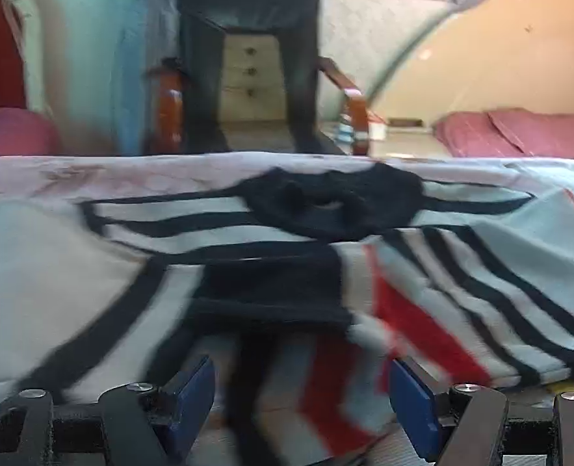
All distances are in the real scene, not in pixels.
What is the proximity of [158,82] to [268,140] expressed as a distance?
37.3 centimetres

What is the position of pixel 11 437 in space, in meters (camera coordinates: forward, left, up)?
(0.082, 0.057, -0.041)

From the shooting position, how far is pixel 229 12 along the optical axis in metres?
1.36

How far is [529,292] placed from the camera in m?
0.30

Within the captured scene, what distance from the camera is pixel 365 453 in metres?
0.20

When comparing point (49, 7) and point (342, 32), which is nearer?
point (49, 7)

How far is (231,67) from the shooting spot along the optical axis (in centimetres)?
142.6

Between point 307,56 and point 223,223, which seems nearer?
point 223,223

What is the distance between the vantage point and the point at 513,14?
1560 millimetres

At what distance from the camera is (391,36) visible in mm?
1622

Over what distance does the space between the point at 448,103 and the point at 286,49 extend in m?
0.68

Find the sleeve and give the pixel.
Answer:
(329, 404)

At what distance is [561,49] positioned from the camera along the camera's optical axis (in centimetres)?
165.2

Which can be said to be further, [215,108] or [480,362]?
[215,108]

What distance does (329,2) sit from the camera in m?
1.53

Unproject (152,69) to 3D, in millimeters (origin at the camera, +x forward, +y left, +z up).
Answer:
(1366, 404, 489)

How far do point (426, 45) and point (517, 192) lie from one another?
1.34m

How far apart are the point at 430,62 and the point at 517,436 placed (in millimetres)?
1748
